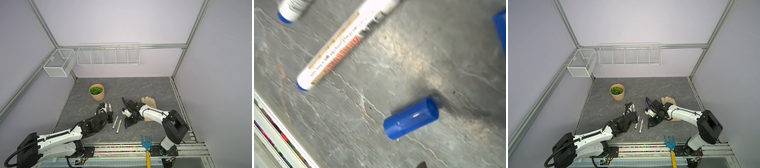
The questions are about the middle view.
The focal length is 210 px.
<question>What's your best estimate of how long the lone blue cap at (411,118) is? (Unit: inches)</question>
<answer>~1.4 inches</answer>
